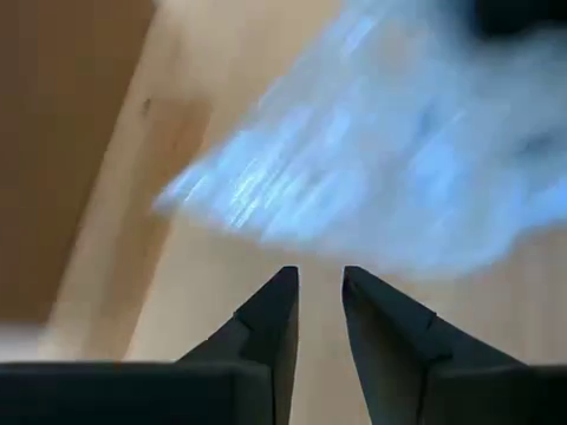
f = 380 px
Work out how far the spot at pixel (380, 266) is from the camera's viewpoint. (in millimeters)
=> 205 millimeters
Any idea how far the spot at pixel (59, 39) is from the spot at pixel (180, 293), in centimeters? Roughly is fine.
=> 15 centimeters
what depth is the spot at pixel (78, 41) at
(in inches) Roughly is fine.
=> 9 inches
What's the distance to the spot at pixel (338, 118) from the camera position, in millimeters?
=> 246 millimeters
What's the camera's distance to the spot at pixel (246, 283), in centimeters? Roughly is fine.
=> 21 centimeters
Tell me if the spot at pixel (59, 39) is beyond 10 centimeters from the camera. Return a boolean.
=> true
